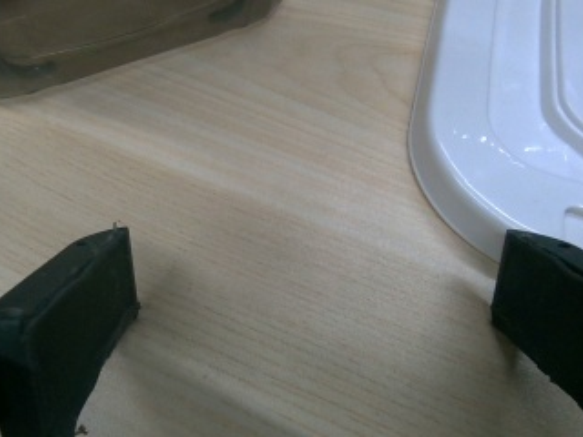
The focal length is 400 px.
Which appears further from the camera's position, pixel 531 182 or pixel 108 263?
pixel 531 182

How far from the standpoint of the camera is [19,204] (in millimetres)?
111

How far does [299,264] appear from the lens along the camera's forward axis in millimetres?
105

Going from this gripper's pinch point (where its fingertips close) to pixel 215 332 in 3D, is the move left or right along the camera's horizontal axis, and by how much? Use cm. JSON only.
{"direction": "left", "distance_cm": 2.3}

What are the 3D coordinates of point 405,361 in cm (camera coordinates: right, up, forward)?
(2.7, -3.4, 9.4)

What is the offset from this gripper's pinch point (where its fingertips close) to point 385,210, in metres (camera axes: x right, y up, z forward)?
(0.021, 0.009, 0.000)

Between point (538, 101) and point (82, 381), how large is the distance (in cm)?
13.8

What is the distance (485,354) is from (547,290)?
3.0 centimetres

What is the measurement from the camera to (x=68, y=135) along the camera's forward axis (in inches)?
4.83

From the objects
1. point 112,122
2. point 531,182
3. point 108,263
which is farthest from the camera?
point 112,122

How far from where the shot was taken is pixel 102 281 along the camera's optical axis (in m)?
0.07

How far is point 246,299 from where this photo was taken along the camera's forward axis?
0.10 m

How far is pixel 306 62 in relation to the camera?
0.459ft

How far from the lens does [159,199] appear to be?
0.370ft

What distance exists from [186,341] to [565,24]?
156 mm

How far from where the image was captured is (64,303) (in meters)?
0.06

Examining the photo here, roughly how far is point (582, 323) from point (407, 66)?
0.337ft

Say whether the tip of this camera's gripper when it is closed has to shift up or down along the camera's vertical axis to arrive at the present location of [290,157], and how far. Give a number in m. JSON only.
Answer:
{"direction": "up", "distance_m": 0.025}

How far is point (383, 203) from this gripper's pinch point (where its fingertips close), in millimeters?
24

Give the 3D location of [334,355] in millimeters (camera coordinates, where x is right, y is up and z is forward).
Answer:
(10, -33, 94)

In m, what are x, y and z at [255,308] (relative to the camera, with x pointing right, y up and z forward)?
(-0.009, -0.023, 0.099)

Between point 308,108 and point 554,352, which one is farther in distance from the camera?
point 308,108

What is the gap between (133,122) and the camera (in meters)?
0.13

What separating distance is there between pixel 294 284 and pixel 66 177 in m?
0.07

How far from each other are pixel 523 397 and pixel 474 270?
0.102 feet

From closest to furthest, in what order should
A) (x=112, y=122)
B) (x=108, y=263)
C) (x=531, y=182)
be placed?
(x=108, y=263) → (x=531, y=182) → (x=112, y=122)

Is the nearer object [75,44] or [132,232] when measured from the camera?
[132,232]
